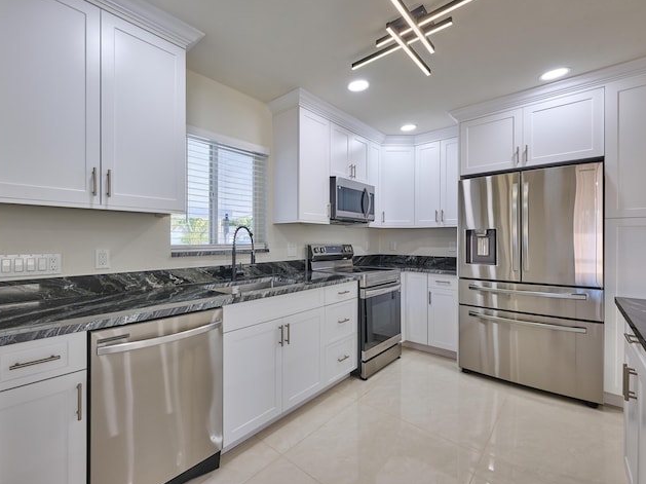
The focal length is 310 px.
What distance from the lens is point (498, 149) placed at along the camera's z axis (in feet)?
9.01

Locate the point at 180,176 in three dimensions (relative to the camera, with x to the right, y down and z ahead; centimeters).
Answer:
(-87, -40, 188)

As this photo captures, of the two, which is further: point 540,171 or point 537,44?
point 540,171

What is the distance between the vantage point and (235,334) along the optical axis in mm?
1746

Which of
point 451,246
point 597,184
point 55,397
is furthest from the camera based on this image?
point 451,246

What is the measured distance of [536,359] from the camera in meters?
2.53

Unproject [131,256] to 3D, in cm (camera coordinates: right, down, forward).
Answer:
(-120, 9, 193)

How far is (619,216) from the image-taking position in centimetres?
224

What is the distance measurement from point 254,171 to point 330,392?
201cm

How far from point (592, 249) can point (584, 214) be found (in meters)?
0.26

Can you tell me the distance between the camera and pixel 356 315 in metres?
2.74

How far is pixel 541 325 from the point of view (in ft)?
8.20

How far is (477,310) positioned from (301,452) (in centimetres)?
192

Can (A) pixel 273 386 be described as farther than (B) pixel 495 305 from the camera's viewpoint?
No

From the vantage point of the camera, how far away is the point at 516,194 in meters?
2.58

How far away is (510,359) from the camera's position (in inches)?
104

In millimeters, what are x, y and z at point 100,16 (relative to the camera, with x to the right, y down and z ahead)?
(-1116, -1126, 1529)

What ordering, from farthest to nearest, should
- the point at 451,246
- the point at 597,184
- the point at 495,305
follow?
the point at 451,246
the point at 495,305
the point at 597,184

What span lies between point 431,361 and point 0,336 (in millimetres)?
3259

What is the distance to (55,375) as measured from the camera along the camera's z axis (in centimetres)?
115

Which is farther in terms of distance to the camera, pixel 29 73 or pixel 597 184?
pixel 597 184

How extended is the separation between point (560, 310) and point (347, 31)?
2.54 metres

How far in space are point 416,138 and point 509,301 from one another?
211 centimetres
